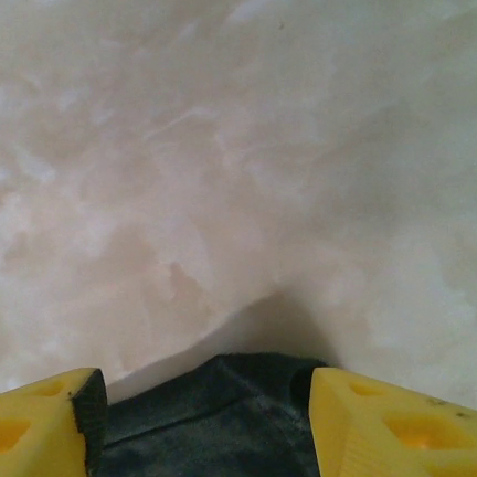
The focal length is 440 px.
remaining end effector advance to the black t-shirt at (215, 425): 0.025m
left/right shift for the black t-shirt at (215, 425): 0.003m right
